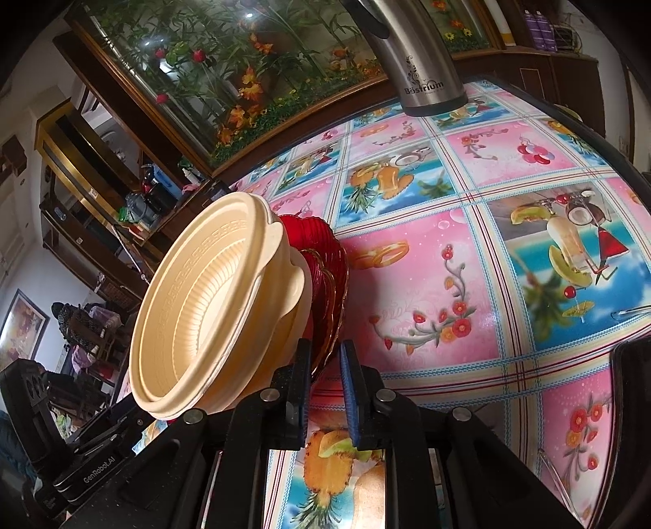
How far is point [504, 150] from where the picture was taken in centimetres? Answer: Around 19.2 cm
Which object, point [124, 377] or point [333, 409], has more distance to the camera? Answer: Point [124, 377]
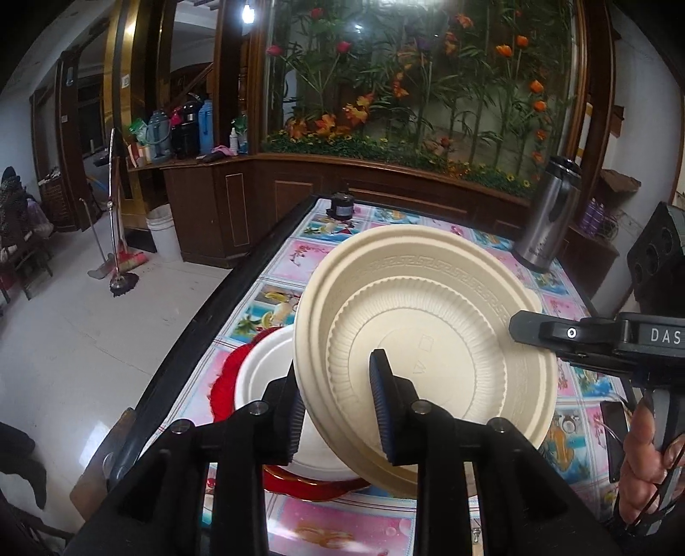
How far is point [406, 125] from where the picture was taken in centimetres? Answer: Around 117.3 cm
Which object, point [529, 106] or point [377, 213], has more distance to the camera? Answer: Point [529, 106]
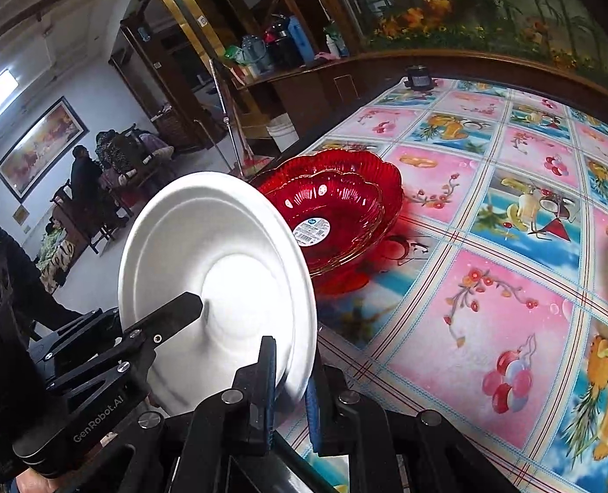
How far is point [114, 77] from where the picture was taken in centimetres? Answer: Around 315.9 cm
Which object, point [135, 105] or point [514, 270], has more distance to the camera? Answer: Point [135, 105]
